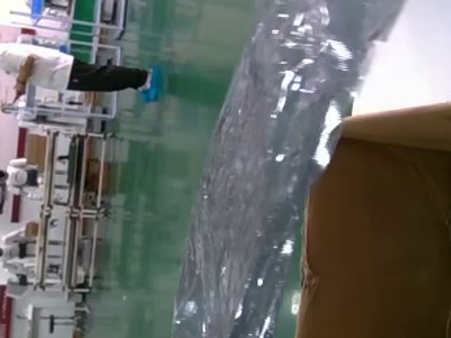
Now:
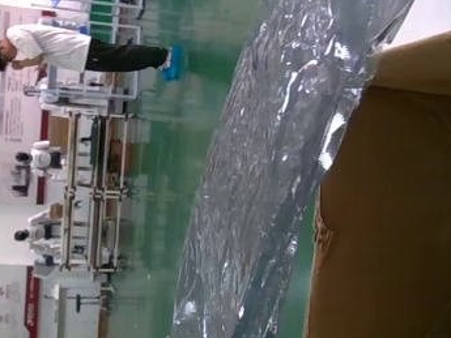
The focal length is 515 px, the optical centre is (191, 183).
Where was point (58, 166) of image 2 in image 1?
[34, 184]
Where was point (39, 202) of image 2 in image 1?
[14, 221]
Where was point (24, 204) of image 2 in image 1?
out of view
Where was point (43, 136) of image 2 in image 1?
[20, 154]
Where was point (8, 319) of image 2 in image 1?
out of view
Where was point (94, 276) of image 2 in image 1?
[69, 296]
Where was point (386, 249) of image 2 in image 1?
[368, 294]
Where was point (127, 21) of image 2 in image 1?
[107, 41]
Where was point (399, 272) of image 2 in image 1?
[380, 315]
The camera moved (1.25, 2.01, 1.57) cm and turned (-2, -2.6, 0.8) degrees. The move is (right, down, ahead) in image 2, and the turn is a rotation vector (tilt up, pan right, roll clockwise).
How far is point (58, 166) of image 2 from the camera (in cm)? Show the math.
In image 1: (34, 184)
Lens distortion: small
With the camera's turn undone = (34, 184) rotated by (2, 2.6, -0.8) degrees = (59, 168)
Parallax in y = 168 - 166 = 2 px, too small to triangulate
Depth: about 601.5 cm
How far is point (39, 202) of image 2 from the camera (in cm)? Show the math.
In image 1: (14, 221)
Lens distortion: small
With the camera's turn undone = (14, 221) rotated by (2, 2.6, -0.8) degrees = (40, 205)
Parallax in y = 205 - 202 = 3 px, too small to triangulate
Depth: about 629.9 cm
